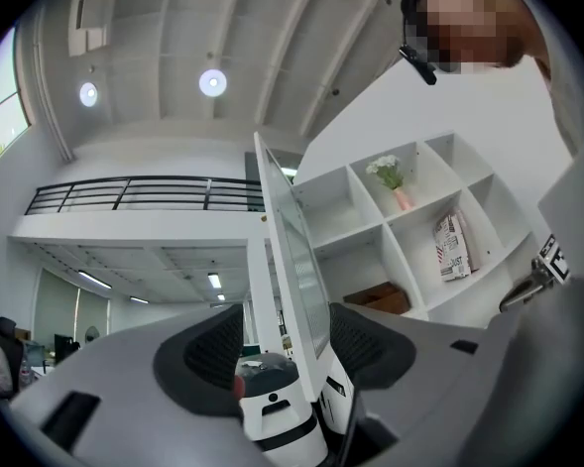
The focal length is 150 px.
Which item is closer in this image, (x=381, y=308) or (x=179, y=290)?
(x=381, y=308)

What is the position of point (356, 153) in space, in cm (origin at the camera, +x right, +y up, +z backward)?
(66.0, 81.7, -135.5)

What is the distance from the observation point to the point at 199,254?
2.418m

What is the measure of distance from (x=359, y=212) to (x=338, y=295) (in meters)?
0.412

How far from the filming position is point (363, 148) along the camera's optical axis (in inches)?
49.99

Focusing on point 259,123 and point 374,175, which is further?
point 259,123

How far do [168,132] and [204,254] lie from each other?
10.096ft

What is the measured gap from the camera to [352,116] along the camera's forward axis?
55.32 inches

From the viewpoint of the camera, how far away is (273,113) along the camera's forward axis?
11.726 feet

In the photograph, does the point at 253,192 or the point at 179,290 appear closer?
the point at 253,192

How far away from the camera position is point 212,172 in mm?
2561

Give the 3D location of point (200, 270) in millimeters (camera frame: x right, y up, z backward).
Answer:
(-1858, -756, -2721)

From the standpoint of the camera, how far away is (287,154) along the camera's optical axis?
364.6cm

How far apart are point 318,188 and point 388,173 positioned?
323 millimetres

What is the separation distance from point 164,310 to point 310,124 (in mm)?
7747

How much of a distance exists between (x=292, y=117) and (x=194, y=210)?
12.904 feet

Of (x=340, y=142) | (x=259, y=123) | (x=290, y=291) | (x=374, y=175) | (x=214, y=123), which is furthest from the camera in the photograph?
(x=259, y=123)

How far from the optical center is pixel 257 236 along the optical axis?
198.9cm

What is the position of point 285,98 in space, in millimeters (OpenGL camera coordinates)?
(-163, 3696, -3261)

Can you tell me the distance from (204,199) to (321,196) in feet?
6.822

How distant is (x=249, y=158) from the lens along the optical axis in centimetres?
338.5

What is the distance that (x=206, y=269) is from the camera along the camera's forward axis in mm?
2802

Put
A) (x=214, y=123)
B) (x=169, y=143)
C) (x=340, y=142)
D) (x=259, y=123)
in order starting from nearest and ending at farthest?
(x=340, y=142) < (x=169, y=143) < (x=214, y=123) < (x=259, y=123)
